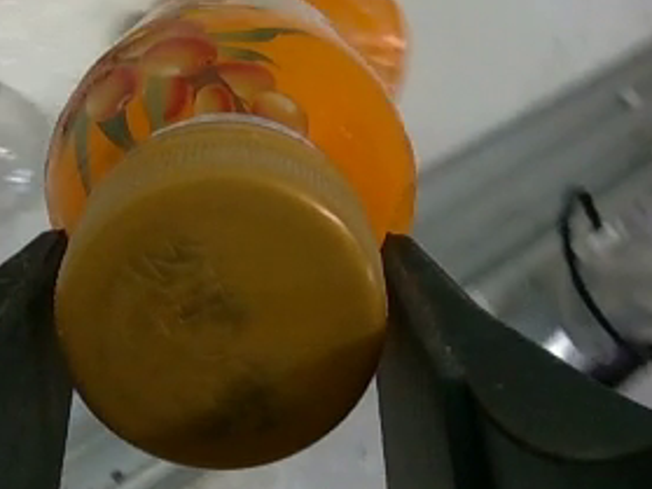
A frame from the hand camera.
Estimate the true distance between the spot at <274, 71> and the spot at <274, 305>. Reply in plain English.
Close to 5.7 cm.
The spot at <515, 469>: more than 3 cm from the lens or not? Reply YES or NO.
YES.
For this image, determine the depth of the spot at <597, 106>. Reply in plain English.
Somewhere near 64.1 cm.
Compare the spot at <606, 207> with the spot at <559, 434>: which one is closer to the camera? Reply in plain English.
Pretty sure it's the spot at <559, 434>.
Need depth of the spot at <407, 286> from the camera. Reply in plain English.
It's 11.9 cm away.
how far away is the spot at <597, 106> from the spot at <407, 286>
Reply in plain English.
Looks like 56.0 cm.
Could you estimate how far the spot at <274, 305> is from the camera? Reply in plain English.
About 11.3 cm.
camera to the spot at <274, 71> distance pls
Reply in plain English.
Somewhere near 15.6 cm.
